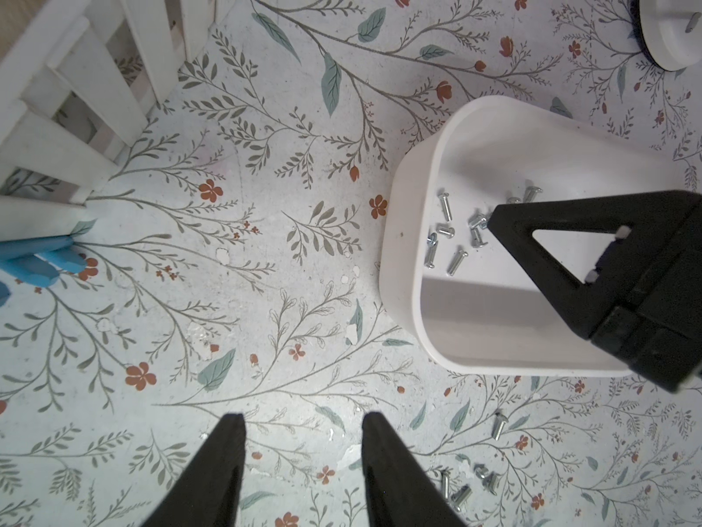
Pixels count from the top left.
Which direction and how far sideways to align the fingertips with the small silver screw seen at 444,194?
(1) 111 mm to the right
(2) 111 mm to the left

1

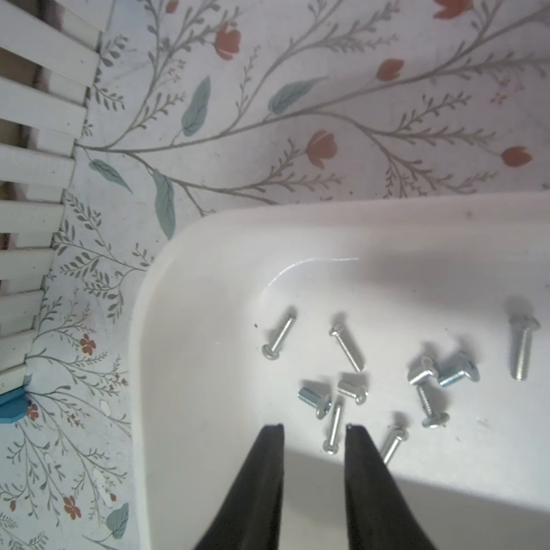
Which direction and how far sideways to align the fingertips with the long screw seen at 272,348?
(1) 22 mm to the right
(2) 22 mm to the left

2

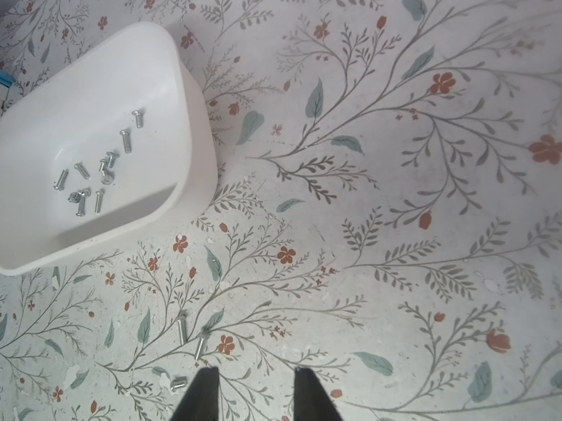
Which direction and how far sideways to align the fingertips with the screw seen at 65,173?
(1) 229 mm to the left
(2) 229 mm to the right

1

